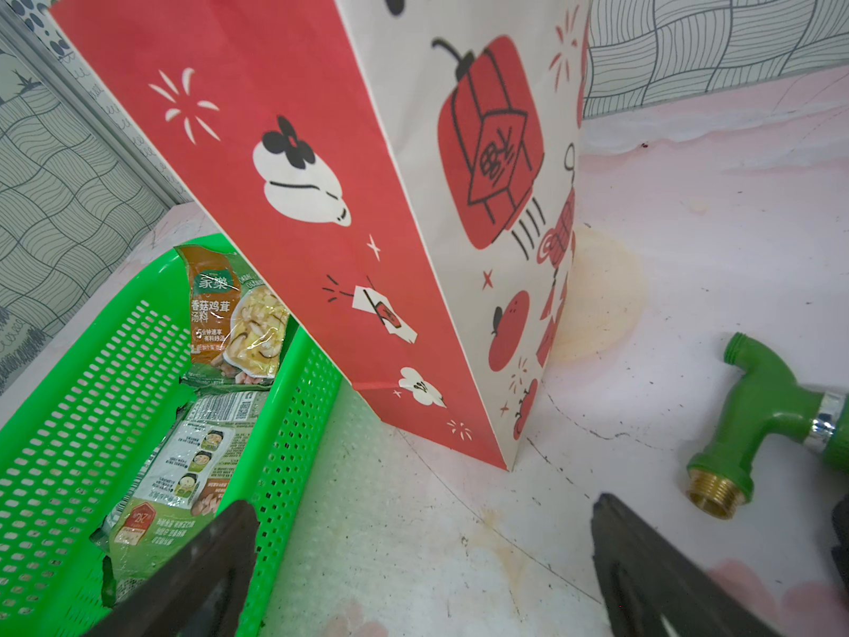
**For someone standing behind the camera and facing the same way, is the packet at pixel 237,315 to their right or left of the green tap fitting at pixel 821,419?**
Left

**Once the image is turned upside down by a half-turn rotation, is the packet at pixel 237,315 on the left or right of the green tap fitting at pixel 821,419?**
Right

